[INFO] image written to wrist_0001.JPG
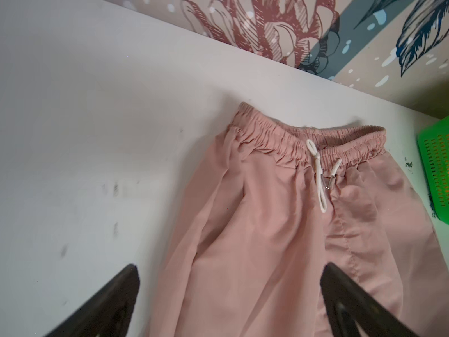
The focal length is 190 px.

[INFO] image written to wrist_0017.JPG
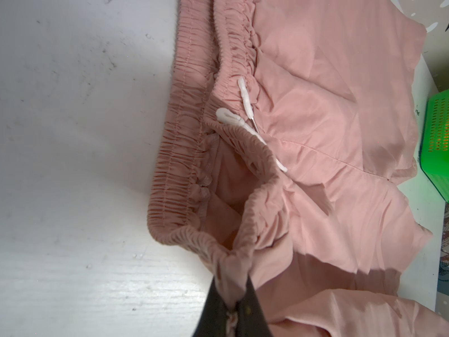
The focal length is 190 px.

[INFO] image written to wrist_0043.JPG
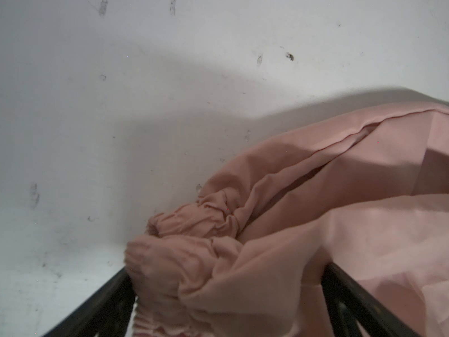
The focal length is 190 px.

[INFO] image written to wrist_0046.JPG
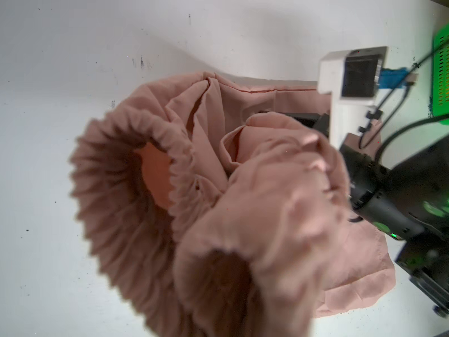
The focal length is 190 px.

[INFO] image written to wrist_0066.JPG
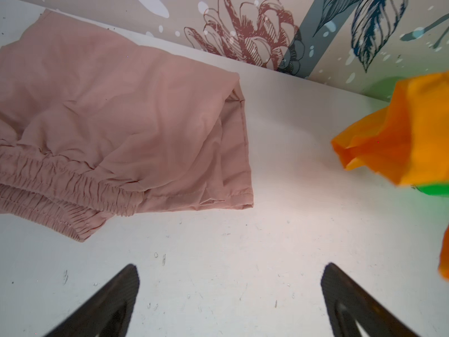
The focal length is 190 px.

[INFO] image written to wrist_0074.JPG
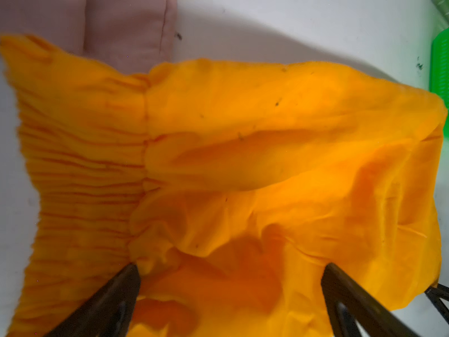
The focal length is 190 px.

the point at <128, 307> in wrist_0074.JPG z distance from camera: 8.8 cm
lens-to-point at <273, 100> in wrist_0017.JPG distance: 17.2 cm
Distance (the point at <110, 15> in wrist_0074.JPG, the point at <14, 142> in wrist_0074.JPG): 8.5 cm
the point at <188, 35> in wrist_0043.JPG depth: 11.8 cm
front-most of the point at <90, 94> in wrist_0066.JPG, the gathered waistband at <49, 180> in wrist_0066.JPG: the gathered waistband at <49, 180> in wrist_0066.JPG
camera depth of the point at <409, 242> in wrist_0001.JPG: 32.5 cm
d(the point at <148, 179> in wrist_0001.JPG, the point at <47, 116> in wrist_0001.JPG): 10.7 cm
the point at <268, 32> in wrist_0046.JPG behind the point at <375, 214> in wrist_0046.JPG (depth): 10.0 cm
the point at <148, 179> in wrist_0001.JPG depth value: 20.4 cm
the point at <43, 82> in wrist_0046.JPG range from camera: 21.5 cm
